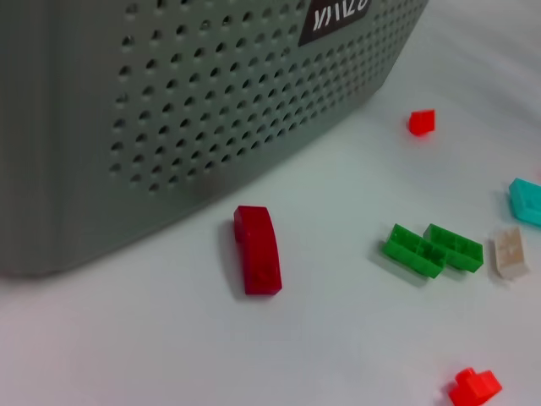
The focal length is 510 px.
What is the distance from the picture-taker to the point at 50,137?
15.6 cm

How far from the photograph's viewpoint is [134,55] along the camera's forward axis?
0.518ft

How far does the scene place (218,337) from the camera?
0.721 ft

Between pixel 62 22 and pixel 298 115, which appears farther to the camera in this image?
pixel 298 115

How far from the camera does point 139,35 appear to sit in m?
0.154

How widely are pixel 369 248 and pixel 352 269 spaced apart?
0.071 feet

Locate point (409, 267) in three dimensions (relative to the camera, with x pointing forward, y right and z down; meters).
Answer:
(0.283, 0.079, 0.033)

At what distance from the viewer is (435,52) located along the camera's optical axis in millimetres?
501

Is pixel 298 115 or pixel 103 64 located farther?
pixel 298 115

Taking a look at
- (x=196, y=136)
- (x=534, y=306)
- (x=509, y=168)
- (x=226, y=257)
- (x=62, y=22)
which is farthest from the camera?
(x=509, y=168)

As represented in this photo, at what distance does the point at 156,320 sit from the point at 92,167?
7.4 centimetres

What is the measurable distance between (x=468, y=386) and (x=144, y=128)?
17.2cm

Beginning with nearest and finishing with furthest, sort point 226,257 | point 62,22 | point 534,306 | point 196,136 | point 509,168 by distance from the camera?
point 62,22 → point 196,136 → point 226,257 → point 534,306 → point 509,168

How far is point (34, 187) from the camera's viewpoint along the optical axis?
0.168 metres

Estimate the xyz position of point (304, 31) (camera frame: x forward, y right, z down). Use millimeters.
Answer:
(220, 17, -75)

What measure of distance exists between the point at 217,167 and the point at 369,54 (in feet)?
0.411

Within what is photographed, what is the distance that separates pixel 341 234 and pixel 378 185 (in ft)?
0.190

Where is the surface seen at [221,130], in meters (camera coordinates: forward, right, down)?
(0.222, -0.019, -0.033)

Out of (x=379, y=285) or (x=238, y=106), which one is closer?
(x=238, y=106)

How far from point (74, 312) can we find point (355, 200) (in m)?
0.172

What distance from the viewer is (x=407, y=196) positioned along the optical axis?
32.8 cm

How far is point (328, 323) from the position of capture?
241 mm

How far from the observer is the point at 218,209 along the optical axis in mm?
273
